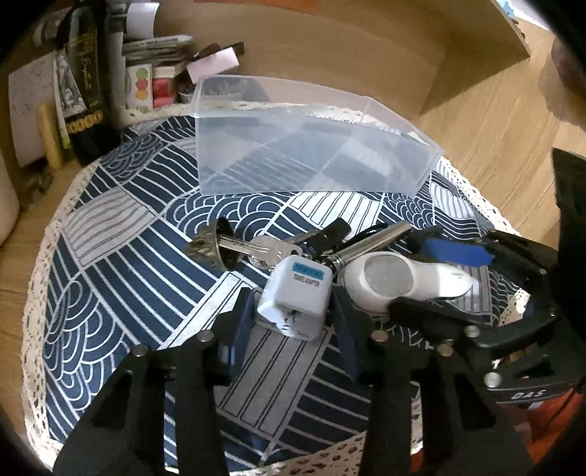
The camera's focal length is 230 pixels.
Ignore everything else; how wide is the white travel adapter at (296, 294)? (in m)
roughly 0.032 meters

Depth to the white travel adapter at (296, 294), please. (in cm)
Approximately 10.0 centimeters.

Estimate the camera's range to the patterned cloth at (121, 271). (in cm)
Around 11.4 centimeters.

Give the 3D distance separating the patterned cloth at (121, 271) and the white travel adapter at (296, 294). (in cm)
Just about 11.4 centimeters.

